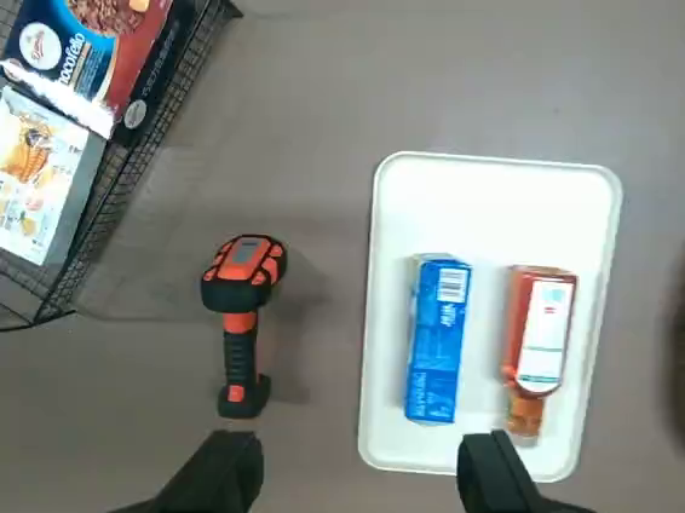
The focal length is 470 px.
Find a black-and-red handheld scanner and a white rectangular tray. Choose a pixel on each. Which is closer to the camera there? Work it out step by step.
Black-and-red handheld scanner: pixel (243, 275), depth ≈ 45.6 cm
White rectangular tray: pixel (499, 214), depth ≈ 51.2 cm
Comparison: 45.6 < 51.2
Closer: black-and-red handheld scanner
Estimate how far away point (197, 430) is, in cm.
58.3
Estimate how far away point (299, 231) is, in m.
0.526
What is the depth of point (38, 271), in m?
0.547
